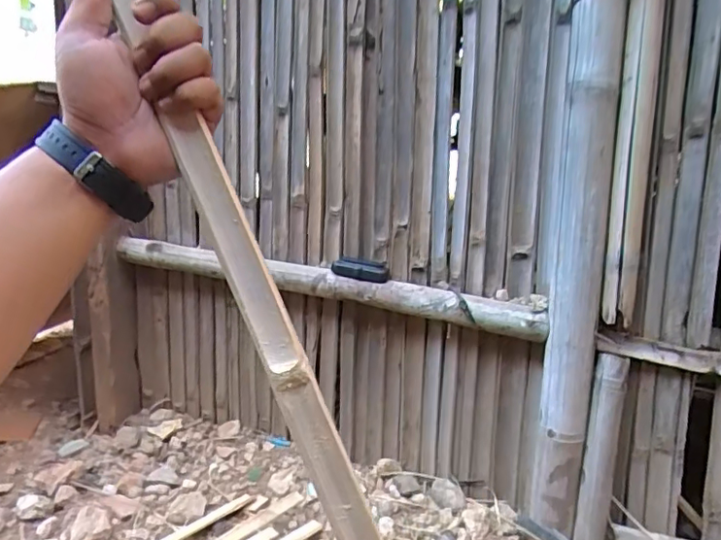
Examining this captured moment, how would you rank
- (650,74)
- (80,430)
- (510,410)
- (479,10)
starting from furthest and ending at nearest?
(80,430)
(510,410)
(479,10)
(650,74)

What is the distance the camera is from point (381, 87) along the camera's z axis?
1.02 meters

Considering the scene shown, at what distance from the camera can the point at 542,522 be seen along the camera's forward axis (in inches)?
37.20

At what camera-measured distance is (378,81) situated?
1000 mm

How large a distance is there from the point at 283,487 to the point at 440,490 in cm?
30.6

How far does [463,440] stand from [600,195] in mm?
517

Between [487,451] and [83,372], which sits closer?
[487,451]

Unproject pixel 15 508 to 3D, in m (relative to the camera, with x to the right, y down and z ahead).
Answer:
(-0.627, 0.433, 1.008)

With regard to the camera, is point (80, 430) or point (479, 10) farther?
point (80, 430)

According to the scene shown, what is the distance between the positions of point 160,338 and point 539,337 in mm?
834

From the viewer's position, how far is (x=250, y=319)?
38.0cm

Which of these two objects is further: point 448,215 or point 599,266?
point 448,215

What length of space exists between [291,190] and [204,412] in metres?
0.56

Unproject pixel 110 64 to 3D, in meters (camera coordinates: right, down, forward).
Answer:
(-0.152, -0.125, 0.338)

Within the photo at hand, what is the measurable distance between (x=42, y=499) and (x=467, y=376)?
0.81m

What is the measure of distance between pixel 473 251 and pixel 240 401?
624 mm

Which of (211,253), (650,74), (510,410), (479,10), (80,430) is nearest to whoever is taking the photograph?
(650,74)

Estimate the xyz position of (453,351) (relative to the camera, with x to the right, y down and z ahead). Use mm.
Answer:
(172, 151, 1031)

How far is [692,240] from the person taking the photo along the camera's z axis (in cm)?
86.0

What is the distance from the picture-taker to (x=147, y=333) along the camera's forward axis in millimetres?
1279

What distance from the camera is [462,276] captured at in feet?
3.33

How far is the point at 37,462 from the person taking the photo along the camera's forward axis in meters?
1.16

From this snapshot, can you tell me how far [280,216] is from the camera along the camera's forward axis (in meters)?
1.13
